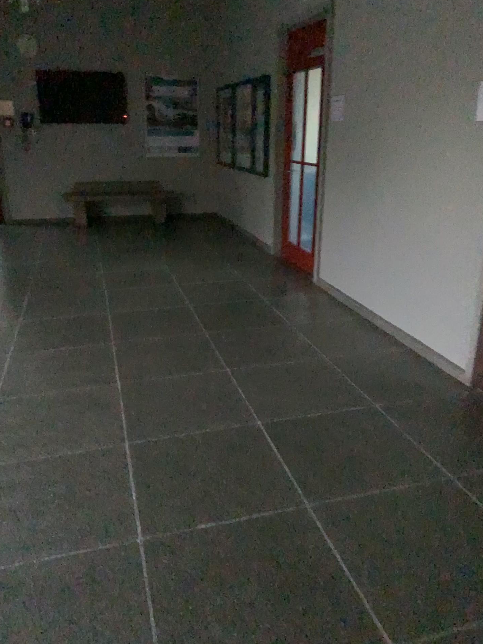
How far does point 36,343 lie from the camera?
12.7 feet

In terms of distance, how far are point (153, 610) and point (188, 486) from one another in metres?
0.64

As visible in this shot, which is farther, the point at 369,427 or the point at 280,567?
the point at 369,427

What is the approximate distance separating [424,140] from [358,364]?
1510mm

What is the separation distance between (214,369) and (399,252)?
1.60m

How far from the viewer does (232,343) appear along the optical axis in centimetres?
384

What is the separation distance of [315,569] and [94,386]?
1.81 meters

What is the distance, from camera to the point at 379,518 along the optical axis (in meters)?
2.15

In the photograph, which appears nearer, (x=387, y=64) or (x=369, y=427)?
(x=369, y=427)

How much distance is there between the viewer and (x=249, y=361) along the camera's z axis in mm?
3565

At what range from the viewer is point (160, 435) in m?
2.73

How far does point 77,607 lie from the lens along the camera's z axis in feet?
5.78

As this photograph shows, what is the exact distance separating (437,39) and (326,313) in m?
2.08

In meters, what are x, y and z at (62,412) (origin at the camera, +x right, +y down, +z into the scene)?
(-0.98, 0.49, 2.95)

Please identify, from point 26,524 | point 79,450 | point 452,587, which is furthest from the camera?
point 79,450

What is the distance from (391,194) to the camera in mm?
3913

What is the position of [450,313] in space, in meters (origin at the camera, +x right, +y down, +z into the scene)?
(1.31, -0.05, 3.39)

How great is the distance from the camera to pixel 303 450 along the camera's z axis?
2604 mm

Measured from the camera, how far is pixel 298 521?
2147mm

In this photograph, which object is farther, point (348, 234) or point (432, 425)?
point (348, 234)

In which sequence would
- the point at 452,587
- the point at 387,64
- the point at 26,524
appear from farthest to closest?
the point at 387,64
the point at 26,524
the point at 452,587

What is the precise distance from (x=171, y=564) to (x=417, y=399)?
173 cm

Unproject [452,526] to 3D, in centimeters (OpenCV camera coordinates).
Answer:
(82, 80, 211)
